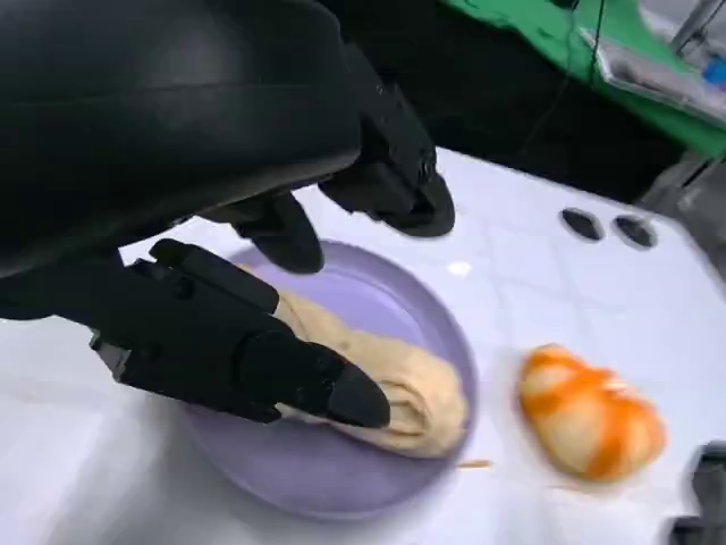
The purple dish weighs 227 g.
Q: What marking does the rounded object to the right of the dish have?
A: It has orange stripes across a pale, cream-coloured surface.
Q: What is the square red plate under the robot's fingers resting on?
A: The plate is round and purple; it's on a white surface.
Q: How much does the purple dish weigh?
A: 227 g
Q: How far does the point at <421, 382> sit from the plate at <374, 295>?
A: ~11.3cm
Q: Please tell me whether the plate at <374, 295> or the point at <421, 382> is farther from the camera.
A: the plate
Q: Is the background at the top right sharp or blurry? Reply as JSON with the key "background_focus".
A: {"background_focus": "blurry"}
Q: Range to the spot at pixel <638, 397>?
A: ~31.9cm
